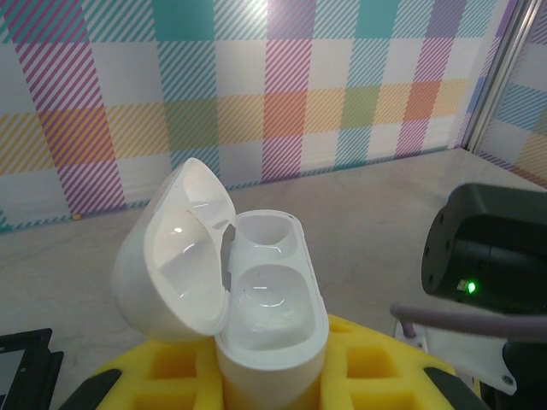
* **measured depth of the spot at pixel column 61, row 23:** 432 millimeters
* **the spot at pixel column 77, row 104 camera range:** 485 millimeters
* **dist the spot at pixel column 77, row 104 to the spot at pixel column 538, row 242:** 549 millimeters
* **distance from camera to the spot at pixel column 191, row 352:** 71 millimeters
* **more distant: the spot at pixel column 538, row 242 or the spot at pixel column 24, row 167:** the spot at pixel column 24, row 167
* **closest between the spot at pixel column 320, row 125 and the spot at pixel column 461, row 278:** the spot at pixel column 461, row 278
